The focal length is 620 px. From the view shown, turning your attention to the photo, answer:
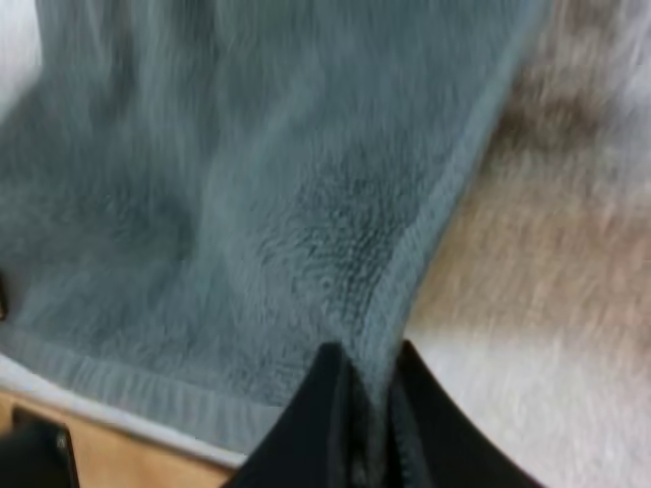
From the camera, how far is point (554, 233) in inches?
7.20

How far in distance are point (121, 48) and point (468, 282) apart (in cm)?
21.3

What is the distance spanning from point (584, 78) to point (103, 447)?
328 mm

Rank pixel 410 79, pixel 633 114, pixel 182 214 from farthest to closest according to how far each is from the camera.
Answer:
pixel 182 214 → pixel 410 79 → pixel 633 114

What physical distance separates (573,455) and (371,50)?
15.1 centimetres

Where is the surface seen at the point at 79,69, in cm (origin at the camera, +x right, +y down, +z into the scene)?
(-13.4, -9.8, 33.2)

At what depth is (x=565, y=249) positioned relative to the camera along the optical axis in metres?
0.182

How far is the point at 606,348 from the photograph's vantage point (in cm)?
18.0

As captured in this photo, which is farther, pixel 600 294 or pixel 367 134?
pixel 367 134

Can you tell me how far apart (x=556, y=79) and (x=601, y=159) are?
2.6 cm

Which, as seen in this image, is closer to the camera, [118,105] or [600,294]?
[600,294]

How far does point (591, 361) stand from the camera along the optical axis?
0.183 m

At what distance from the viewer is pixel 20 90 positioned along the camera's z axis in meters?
0.365

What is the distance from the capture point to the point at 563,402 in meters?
0.190

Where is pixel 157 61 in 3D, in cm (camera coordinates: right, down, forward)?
(-8.3, -9.1, 29.4)

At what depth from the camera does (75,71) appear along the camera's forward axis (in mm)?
334

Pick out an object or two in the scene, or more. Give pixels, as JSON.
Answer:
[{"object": "towel", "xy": [234, 204]}]

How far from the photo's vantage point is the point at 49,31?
0.339m
